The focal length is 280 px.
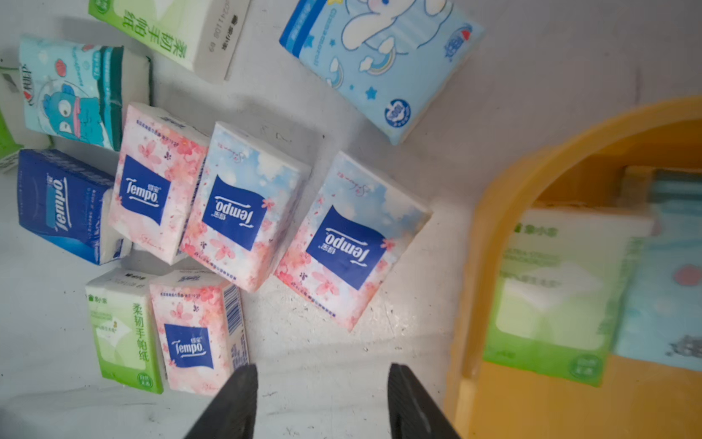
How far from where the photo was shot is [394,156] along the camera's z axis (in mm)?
156

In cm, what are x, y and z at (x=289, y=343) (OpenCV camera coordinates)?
(-4.2, 7.8, 18.9)

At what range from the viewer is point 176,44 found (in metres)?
0.131

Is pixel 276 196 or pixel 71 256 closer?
pixel 276 196

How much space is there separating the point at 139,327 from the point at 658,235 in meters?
0.270

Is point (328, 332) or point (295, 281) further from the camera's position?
point (328, 332)

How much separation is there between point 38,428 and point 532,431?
0.430 m

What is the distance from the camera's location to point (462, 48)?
0.118m

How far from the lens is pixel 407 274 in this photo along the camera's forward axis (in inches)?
6.59

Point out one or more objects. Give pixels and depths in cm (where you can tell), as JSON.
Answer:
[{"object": "light green packet", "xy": [555, 290], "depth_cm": 12.5}, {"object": "pink-white packet", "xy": [350, 243], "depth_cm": 13.9}, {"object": "teal-white packet", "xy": [681, 273]}]

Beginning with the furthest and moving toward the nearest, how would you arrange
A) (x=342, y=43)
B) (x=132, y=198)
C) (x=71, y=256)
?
(x=71, y=256)
(x=132, y=198)
(x=342, y=43)

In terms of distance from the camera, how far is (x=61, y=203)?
0.536ft

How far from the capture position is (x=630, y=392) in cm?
16.1

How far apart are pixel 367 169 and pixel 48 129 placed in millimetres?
192

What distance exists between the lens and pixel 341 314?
0.149 m

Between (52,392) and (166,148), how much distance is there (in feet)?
0.909

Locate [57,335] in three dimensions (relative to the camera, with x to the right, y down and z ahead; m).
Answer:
(-0.256, 0.095, 0.222)

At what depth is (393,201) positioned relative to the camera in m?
0.133
